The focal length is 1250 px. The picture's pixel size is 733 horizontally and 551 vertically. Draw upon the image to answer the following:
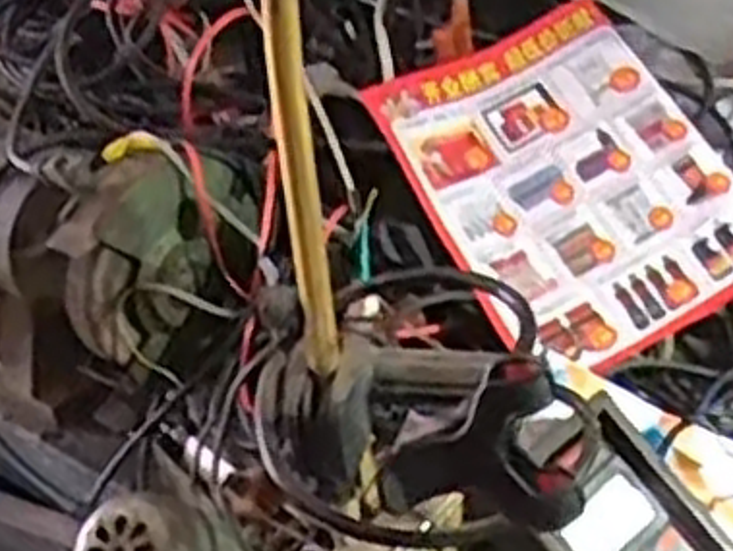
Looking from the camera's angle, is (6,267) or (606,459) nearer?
(606,459)

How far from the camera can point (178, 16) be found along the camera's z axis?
1.04 metres

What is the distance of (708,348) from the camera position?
95.1 centimetres

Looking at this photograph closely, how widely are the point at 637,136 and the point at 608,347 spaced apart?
0.549 ft

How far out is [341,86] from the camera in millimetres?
1018

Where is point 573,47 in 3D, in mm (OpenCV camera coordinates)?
(160, -177, 960)

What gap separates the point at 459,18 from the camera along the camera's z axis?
3.531ft

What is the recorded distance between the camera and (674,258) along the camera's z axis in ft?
2.81

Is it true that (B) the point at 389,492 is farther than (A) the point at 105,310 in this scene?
No

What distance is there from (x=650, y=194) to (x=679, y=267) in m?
0.06

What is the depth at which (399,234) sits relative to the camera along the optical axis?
2.858 feet

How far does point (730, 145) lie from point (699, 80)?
5.7cm

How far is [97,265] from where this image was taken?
2.777ft

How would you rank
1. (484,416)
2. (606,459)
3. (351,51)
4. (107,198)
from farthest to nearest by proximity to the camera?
(351,51) > (107,198) > (606,459) > (484,416)

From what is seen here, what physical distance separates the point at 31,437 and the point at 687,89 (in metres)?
0.57

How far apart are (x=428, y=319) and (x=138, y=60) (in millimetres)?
341

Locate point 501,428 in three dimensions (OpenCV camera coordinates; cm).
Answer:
(5.4, 6.1, 49.3)

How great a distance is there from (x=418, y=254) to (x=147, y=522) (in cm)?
35.6

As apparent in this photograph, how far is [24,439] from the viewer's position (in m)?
0.96

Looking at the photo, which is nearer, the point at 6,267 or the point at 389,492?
the point at 389,492

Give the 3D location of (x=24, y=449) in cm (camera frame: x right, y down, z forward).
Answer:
(-25.9, 13.2, 96.5)

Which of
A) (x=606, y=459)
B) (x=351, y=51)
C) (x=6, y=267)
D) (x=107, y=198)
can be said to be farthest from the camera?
(x=351, y=51)

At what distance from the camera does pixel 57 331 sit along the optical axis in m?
0.95
